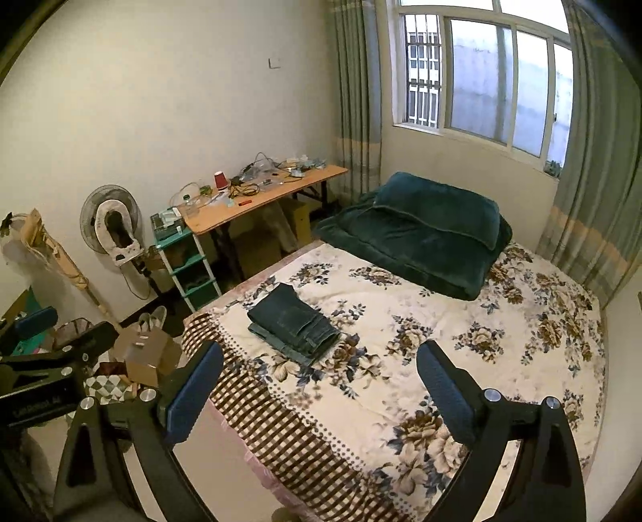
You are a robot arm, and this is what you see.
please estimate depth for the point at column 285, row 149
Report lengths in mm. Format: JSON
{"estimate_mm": 1792}
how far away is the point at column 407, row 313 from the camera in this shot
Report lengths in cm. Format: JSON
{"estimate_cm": 92.3}
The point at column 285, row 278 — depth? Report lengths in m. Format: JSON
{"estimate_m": 1.131}
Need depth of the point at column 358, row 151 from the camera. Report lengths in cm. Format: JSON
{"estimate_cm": 194.0}
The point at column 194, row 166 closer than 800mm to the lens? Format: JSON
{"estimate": false}
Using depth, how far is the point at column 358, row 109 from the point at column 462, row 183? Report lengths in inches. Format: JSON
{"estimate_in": 39.3}
